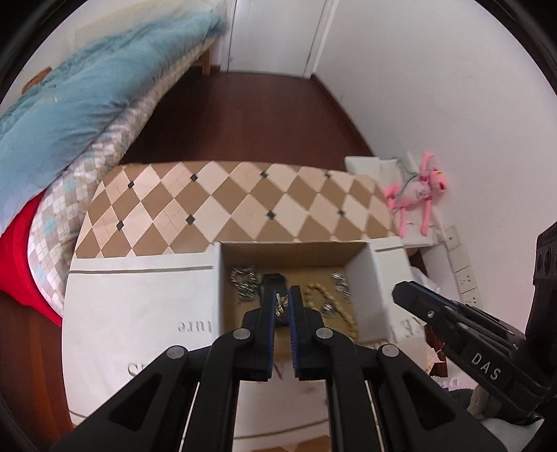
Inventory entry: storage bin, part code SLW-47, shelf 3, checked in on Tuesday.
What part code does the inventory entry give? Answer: SLW-47
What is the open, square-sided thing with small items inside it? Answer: A box
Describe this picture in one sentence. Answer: A black gripper reaches over a table towards an open box holding a few small items, with a bed off to the left.
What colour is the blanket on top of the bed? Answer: Light blue
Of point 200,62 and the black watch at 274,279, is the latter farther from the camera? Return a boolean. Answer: false
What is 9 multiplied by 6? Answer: 54
